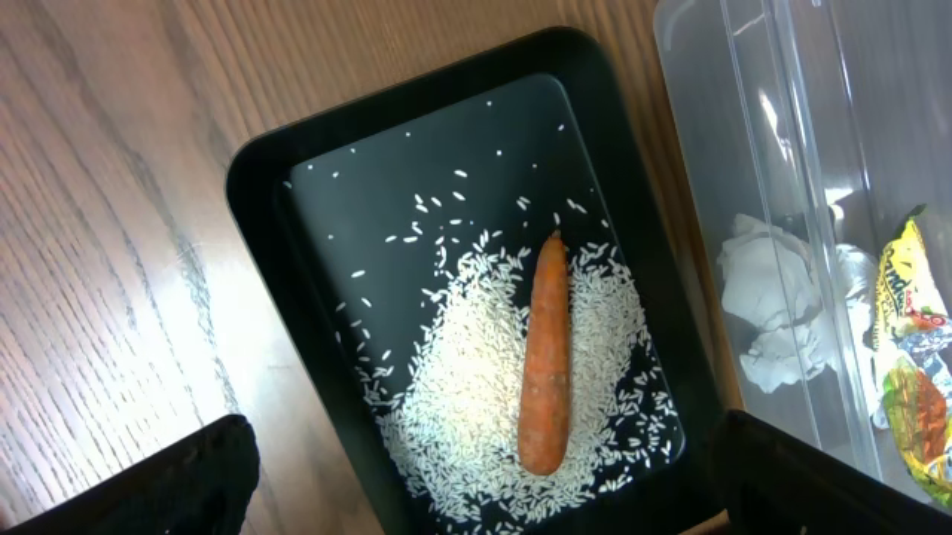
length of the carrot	12.8 centimetres
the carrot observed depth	25.6 centimetres
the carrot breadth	2.2 centimetres
